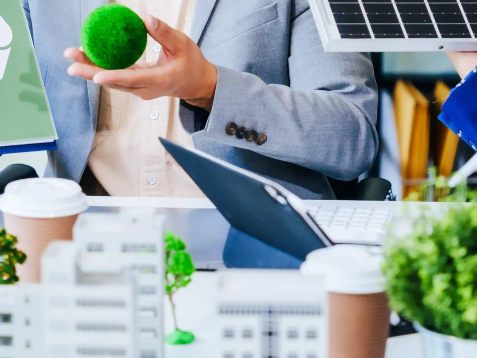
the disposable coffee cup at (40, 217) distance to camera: 162 centimeters
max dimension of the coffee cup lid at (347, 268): 8 centimeters
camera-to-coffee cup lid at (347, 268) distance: 144 centimeters
